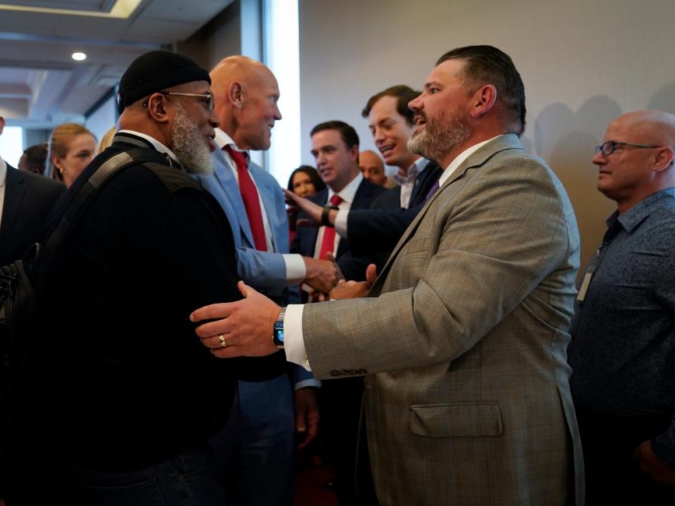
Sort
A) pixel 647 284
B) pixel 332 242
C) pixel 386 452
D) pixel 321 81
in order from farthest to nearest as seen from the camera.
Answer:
pixel 321 81
pixel 332 242
pixel 647 284
pixel 386 452

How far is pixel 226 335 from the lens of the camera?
4.14 feet

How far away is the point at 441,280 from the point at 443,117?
0.63 metres

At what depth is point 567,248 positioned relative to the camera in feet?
4.59

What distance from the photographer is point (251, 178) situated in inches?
86.2

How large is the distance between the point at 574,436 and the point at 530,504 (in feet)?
0.62

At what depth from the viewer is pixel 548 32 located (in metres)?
2.96

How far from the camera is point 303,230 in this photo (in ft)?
13.3

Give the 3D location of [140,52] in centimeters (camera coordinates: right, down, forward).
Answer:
(-255, -260, 794)

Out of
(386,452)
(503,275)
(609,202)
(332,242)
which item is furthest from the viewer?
(332,242)

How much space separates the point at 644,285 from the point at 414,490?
1.09m

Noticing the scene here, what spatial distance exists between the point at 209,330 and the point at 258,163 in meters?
5.96

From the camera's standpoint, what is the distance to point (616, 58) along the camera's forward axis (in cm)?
261

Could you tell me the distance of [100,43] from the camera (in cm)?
759

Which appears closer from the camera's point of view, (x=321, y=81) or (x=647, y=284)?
(x=647, y=284)

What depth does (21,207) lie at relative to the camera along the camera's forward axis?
2.58 m

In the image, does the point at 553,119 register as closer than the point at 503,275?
No

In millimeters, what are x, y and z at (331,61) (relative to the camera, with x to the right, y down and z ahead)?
(-52, -1579, 5066)

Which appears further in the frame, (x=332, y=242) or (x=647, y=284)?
(x=332, y=242)

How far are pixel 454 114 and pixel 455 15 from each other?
218 centimetres

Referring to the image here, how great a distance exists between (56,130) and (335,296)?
8.53 feet

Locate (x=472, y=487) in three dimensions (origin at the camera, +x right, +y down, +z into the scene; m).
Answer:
(0.31, 0.54, 1.42)

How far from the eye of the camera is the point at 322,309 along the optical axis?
4.23 ft
